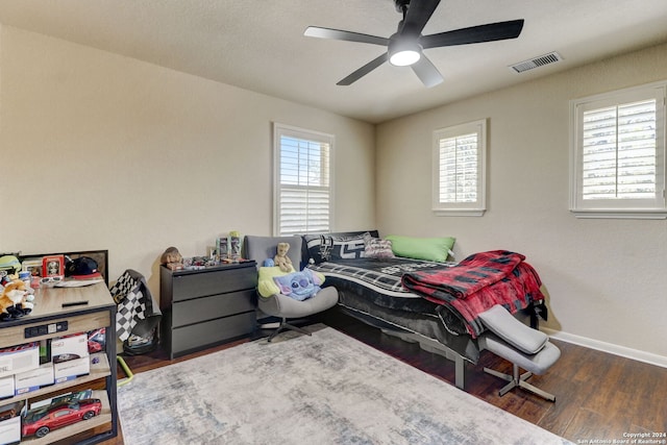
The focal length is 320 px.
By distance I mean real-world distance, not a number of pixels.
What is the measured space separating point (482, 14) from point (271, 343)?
314cm

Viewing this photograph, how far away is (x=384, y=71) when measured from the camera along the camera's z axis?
3.11 metres

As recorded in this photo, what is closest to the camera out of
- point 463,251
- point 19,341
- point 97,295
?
point 19,341

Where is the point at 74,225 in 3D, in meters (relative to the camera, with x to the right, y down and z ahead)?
(-2.17, 0.03, 2.65)

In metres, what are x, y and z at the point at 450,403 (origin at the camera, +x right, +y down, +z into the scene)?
(0.75, 1.16, 2.04)

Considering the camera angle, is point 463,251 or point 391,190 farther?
point 391,190

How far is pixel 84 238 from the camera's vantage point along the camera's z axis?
270cm

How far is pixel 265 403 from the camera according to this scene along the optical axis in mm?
2043

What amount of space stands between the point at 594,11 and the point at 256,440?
136 inches

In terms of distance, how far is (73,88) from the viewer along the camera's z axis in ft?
8.64

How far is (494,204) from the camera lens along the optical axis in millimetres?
3652

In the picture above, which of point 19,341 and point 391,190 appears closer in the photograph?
point 19,341

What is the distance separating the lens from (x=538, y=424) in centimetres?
184

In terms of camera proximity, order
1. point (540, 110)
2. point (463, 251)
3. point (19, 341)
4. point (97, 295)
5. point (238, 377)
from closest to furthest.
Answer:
point (19, 341)
point (97, 295)
point (238, 377)
point (540, 110)
point (463, 251)

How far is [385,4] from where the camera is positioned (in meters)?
2.10

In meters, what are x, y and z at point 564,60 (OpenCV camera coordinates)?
(2.09, -1.47, 2.88)

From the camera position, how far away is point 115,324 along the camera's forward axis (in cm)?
172

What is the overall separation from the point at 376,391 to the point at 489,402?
72cm

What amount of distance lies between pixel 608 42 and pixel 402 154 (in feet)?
8.01

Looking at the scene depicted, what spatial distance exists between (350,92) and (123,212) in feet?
8.69

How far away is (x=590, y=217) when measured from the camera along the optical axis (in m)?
2.95

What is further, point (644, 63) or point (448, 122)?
point (448, 122)

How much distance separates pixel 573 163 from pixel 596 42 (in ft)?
3.36
